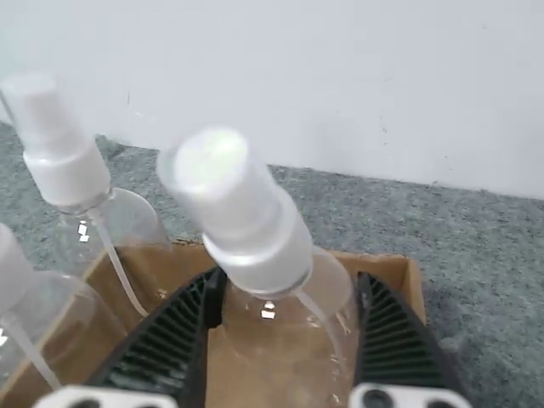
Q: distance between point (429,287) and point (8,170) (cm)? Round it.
38 centimeters

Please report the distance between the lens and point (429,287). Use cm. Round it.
20 centimeters

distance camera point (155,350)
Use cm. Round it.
9 centimeters

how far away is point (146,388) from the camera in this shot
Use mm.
79 millimeters

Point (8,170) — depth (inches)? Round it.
14 inches

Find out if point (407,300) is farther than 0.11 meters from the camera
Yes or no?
Yes

